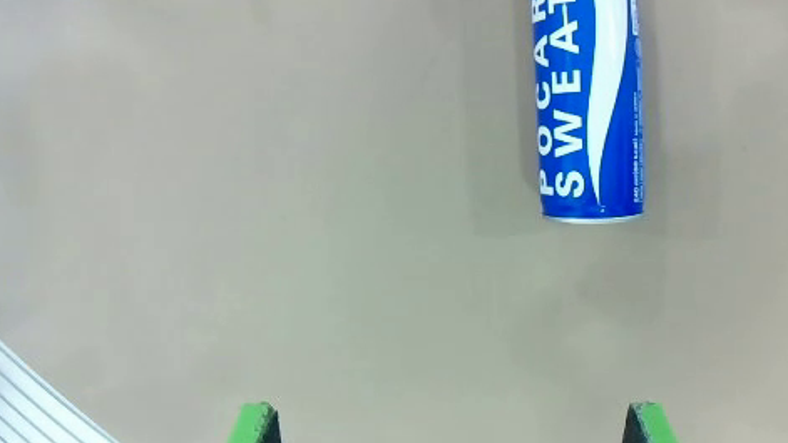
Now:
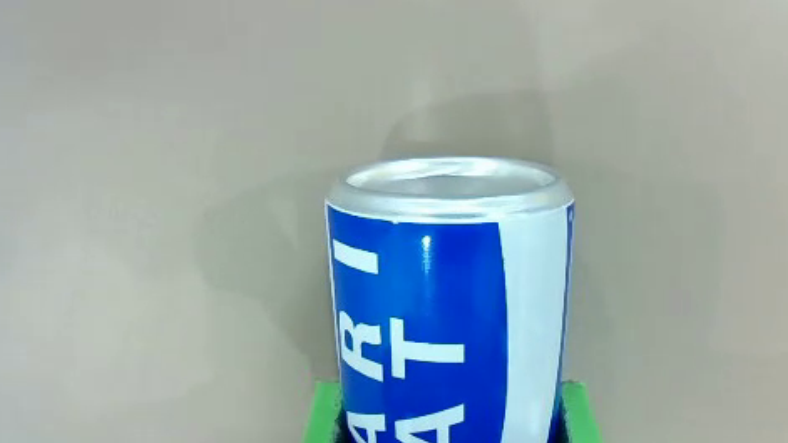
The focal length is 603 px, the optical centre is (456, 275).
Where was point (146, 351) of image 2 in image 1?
[432, 67]
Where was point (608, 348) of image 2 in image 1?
[688, 94]
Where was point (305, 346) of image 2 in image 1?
[526, 69]
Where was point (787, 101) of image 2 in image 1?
out of view
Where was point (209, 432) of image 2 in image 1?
[459, 121]
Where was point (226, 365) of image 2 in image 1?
[479, 77]
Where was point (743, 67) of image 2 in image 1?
out of view
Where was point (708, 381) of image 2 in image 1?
[750, 130]
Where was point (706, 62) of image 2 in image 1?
out of view
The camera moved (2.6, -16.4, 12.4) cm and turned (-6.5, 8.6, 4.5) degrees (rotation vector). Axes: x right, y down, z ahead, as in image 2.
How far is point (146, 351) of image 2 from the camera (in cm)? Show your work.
Match in image 1: (432, 67)
Lens distortion: too large to triangulate
Estimated depth ≈ 16.3 cm
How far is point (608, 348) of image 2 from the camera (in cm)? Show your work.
Match in image 1: (688, 94)
Lens distortion: too large to triangulate
Estimated depth ≈ 18.0 cm
